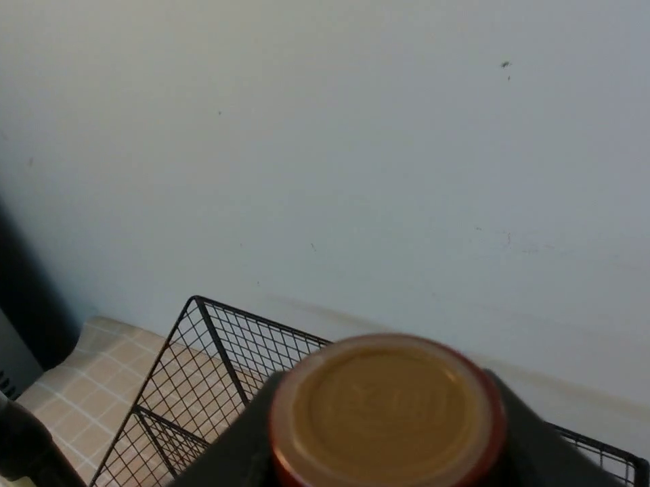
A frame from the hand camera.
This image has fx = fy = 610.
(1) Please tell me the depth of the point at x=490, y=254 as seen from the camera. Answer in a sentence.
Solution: From the lens, the point at x=490, y=254 is about 43.5cm away.
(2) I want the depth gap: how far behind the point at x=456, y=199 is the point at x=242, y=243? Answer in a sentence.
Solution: Seen from the camera, the point at x=242, y=243 lies further off than the point at x=456, y=199 by about 20.0cm.
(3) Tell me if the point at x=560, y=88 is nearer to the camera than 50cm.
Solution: Yes
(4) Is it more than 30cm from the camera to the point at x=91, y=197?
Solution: Yes
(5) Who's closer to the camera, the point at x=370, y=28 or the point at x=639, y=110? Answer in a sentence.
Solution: Of the point at x=370, y=28 and the point at x=639, y=110, the shallower in depth is the point at x=639, y=110.
